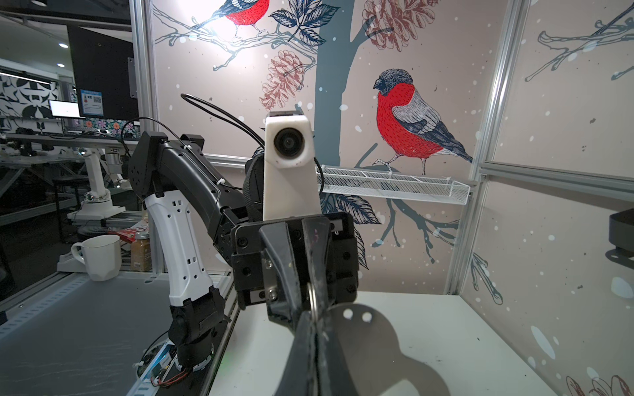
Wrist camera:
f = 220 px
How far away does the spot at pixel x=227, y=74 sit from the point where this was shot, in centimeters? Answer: 65.4 centimeters.
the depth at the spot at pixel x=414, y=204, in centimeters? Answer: 76.3 centimeters.
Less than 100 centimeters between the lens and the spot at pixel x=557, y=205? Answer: Yes.
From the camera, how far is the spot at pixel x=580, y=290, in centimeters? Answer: 47.4 centimeters.
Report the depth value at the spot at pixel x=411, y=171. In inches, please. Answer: 29.0 inches.
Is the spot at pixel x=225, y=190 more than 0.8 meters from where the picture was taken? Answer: No.
